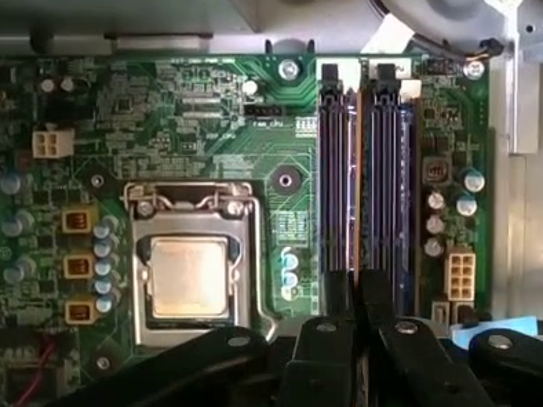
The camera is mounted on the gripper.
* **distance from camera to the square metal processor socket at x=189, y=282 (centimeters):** 21.4
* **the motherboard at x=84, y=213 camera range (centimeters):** 21.4
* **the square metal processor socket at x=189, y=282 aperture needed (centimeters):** 3.1
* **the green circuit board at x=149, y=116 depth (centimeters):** 21.4
